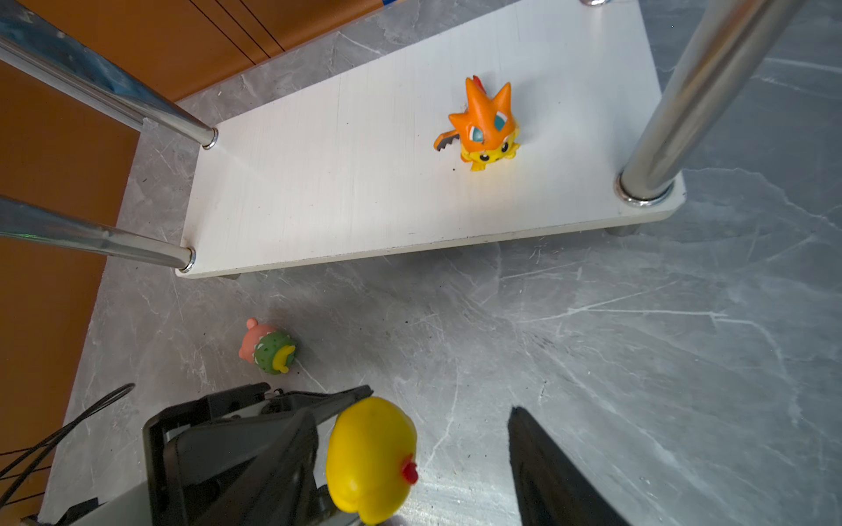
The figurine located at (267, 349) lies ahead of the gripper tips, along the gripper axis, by 0.177 m.
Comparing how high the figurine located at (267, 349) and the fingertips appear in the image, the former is higher.
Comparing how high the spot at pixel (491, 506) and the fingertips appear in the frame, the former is lower.
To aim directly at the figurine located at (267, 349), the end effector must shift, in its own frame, down.
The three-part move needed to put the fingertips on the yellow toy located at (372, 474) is 0.013 m left, 0.026 m down and 0.000 m back.
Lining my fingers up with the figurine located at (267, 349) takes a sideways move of 0.149 m left.
